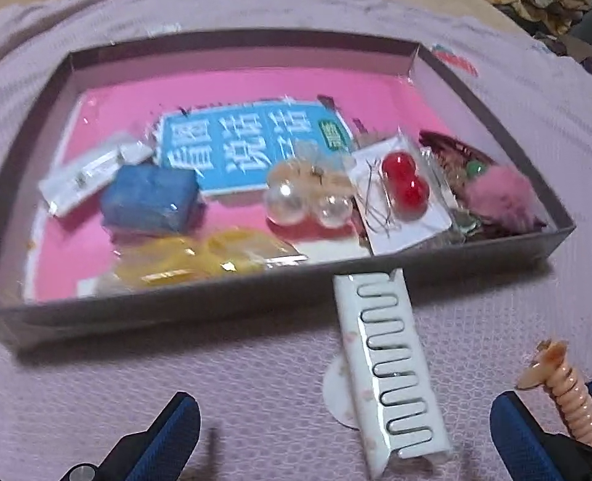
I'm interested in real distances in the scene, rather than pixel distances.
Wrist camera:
The distance of the point at column 529, row 292 from the point at column 239, row 448 is about 0.17 m.
As far as I can tell, the point at column 200, row 82 is 0.27 m from the camera.
The segment joining the point at column 591, row 128 and the point at column 200, row 82 has a length of 0.44 m.
As far as I can tell, the point at column 591, row 128 is 0.35 m from the camera.
Subtracting the depth of the point at column 239, row 448 from that of the point at column 529, row 292 gives 0.06 m.
The depth at the point at column 244, row 108 is 0.25 m.
Along the camera's viewing axis, the point at column 504, row 21 is 0.65 m out.
